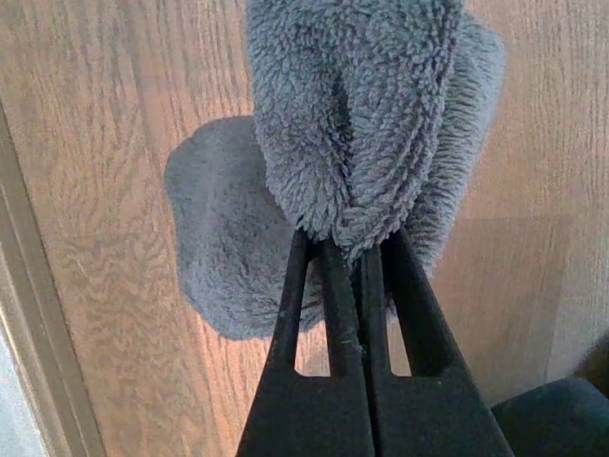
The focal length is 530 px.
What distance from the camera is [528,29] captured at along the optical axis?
1.402 ft

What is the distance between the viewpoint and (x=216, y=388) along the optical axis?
567 mm

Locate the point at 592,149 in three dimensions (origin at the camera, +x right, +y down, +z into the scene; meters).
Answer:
(0.252, -0.069, 0.468)

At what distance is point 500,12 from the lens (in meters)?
0.42

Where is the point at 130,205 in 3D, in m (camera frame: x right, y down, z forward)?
(-0.158, -0.021, 0.479)

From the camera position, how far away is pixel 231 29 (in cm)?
42.3

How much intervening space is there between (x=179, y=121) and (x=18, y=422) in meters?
0.30

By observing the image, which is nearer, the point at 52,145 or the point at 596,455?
the point at 596,455

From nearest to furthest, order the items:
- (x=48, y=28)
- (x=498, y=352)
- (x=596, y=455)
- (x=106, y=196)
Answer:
(x=596, y=455) → (x=48, y=28) → (x=106, y=196) → (x=498, y=352)

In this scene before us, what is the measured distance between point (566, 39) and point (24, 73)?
0.44 metres

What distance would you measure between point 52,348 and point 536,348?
486 mm

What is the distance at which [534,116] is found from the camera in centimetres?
45.6

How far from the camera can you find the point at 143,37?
42.2 cm

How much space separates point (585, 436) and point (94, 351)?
453 millimetres

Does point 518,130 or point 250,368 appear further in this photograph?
point 250,368

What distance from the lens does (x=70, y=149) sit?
457mm

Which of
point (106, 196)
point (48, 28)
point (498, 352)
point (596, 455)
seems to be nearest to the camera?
point (596, 455)

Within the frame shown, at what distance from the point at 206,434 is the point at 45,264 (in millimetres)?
258

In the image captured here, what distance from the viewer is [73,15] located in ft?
1.36

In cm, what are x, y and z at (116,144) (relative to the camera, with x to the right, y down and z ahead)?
(-16.2, -7.2, 45.6)

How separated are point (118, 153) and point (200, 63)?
0.349 feet

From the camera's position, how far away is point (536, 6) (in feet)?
1.38

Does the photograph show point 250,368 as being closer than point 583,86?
No
